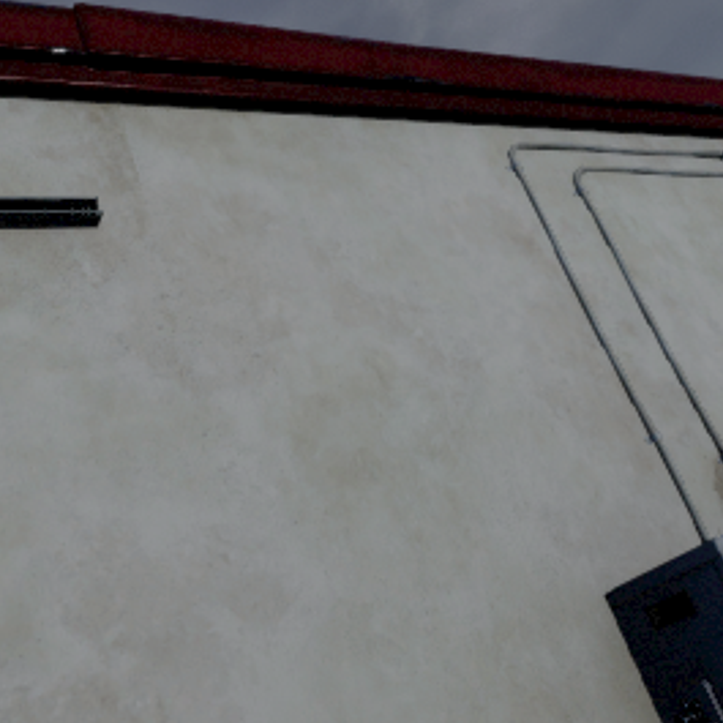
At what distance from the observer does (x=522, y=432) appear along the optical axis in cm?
230

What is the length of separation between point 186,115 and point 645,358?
152 cm

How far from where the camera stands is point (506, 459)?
223 cm

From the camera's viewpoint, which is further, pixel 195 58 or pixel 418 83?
pixel 418 83

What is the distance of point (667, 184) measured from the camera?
3211 mm

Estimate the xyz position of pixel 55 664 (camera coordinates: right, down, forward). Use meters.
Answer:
(-0.55, 0.54, 1.57)

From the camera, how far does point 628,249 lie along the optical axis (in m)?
2.91

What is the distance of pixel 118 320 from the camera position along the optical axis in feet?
6.53

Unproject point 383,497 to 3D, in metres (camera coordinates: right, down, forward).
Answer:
(0.05, 0.31, 2.02)

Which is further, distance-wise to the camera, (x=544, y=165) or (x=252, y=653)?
(x=544, y=165)

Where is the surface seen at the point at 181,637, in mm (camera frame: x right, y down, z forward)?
(-348, 530, 1681)

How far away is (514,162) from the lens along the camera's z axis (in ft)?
9.40

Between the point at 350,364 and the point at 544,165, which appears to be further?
the point at 544,165

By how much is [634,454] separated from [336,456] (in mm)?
900

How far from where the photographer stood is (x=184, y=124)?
2.39 metres

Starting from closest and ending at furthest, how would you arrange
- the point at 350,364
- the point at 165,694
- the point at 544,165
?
the point at 165,694, the point at 350,364, the point at 544,165

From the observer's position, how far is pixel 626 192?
3077mm

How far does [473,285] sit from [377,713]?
1236mm

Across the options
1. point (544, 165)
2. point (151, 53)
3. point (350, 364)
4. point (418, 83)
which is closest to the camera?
point (350, 364)

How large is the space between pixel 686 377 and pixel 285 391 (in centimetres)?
130

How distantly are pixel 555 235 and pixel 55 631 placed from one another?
1870mm

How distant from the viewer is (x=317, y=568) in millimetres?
1867

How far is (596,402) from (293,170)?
1.08 m
